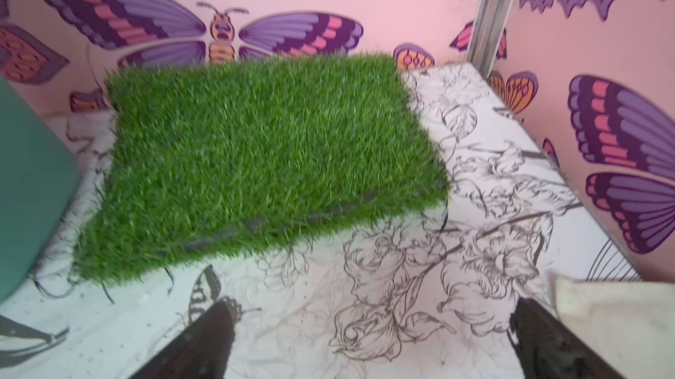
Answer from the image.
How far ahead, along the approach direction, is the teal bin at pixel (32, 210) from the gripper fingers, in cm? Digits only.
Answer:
14.3
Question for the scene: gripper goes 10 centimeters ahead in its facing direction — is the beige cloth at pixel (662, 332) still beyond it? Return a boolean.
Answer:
false
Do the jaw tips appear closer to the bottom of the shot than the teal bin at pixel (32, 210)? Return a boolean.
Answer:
true
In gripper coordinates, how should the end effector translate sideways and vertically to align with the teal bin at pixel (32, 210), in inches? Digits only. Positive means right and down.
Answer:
(-12.0, 2.7)
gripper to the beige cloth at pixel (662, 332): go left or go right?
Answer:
right
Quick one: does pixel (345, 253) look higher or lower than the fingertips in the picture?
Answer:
higher
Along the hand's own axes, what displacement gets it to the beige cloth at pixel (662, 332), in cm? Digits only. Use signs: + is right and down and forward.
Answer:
(21.0, 11.4, 7.3)
